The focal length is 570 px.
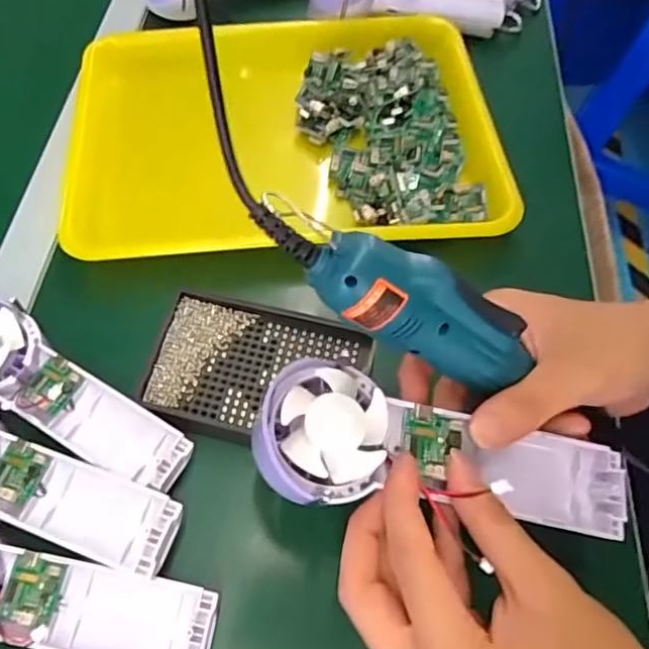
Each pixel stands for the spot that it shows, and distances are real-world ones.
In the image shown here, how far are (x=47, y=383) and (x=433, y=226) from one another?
279mm

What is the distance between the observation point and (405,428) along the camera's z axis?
276mm

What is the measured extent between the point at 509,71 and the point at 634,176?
2.883 feet

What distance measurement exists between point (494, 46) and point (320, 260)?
0.42m

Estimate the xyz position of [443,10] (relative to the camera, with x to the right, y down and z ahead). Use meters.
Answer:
(0.105, -0.289, 0.542)

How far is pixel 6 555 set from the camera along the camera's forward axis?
28.6 centimetres

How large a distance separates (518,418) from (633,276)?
1236 millimetres

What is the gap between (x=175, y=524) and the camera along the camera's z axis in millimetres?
295

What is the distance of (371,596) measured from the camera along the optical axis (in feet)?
0.80

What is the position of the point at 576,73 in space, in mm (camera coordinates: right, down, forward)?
(635, -649, 1565)

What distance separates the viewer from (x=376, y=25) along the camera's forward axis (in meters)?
0.53

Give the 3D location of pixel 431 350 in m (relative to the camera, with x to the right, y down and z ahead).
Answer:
(0.047, 0.013, 0.272)

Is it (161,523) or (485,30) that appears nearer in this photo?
(161,523)

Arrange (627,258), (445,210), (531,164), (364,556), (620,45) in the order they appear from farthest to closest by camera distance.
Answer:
(620,45) > (627,258) > (531,164) > (445,210) > (364,556)

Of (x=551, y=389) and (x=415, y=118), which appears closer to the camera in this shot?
(x=551, y=389)

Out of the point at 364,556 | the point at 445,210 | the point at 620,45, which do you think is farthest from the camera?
the point at 620,45

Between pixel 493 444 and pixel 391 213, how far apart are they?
206 mm

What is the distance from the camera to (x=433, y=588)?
8.97 inches

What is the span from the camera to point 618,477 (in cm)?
29.1

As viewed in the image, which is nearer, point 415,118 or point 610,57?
point 415,118

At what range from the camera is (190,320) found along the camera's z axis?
0.37 meters

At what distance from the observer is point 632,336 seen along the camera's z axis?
0.982ft

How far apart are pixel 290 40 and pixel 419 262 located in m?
0.35
